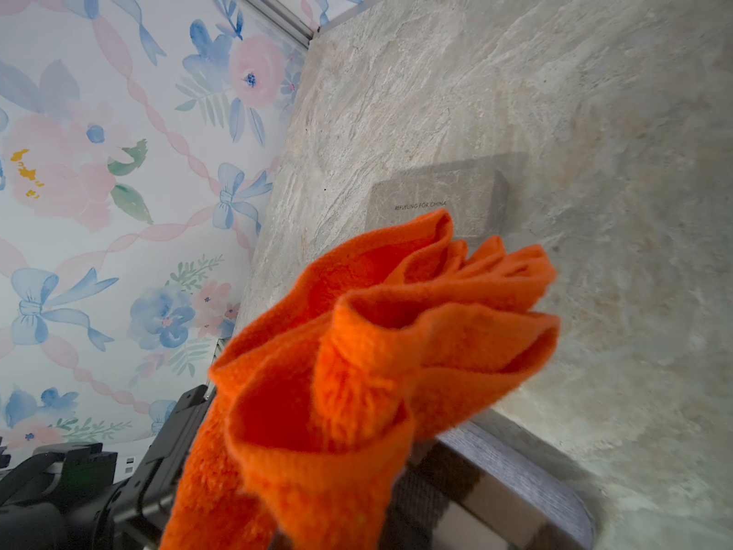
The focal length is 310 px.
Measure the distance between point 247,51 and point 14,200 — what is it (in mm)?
509

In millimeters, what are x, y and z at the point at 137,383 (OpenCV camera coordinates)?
(-528, 233, 664)

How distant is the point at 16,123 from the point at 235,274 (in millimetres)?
443

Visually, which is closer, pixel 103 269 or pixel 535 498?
pixel 535 498

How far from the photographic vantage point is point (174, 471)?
120 mm

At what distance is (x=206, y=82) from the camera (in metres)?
0.62

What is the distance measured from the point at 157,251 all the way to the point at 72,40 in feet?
1.17

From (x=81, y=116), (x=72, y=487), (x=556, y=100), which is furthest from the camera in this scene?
(x=81, y=116)

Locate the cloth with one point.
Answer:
(373,356)

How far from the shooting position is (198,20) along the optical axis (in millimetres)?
586

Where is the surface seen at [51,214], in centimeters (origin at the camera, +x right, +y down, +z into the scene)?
(-56.1, -10.0, 49.9)

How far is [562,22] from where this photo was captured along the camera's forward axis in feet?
1.01

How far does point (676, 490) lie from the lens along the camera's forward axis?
0.21 metres

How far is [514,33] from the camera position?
34.0 cm

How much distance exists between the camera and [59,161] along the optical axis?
19.36 inches

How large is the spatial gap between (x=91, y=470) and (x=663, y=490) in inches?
14.65

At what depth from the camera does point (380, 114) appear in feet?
1.55

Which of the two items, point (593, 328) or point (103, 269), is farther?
point (103, 269)
